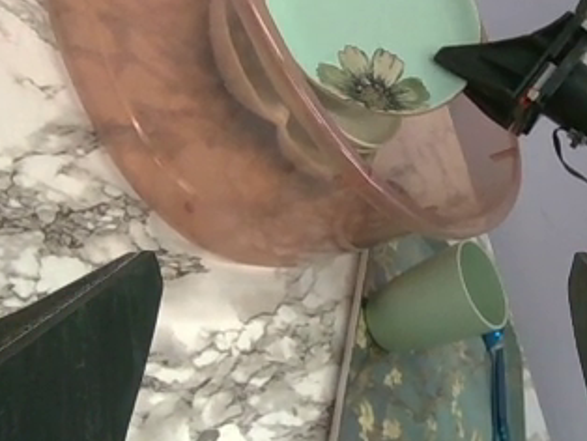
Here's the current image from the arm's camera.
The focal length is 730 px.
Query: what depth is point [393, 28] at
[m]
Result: roughly 0.625 m
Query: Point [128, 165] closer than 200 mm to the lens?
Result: no
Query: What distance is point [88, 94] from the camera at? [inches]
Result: roughly 18.6 in
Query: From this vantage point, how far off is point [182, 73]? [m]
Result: roughly 0.553 m
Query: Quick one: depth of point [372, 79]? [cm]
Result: roughly 61.2 cm
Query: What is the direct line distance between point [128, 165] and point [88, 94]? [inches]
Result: roughly 2.0 in
